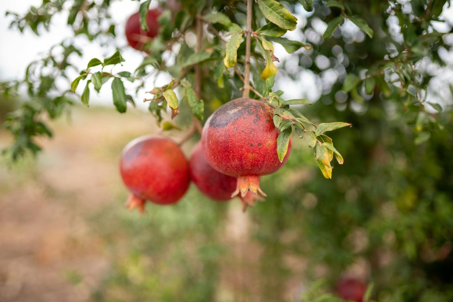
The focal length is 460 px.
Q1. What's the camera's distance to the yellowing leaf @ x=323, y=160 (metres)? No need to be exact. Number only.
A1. 0.40

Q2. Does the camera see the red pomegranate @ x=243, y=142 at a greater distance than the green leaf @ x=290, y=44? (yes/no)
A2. no

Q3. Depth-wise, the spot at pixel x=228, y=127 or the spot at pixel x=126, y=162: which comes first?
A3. spot at pixel x=228, y=127

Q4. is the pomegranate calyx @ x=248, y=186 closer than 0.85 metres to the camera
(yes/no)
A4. yes

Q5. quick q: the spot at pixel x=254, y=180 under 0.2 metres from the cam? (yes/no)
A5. no

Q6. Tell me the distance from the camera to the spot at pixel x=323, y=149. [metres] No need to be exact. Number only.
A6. 0.41

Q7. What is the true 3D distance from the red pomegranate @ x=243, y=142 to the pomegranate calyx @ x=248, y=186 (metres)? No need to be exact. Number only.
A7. 0.05

